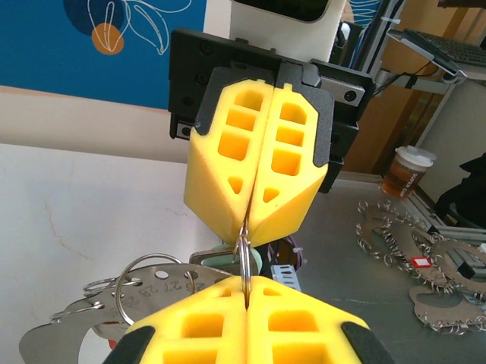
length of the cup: 14.3 centimetres.
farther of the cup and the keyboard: The cup.
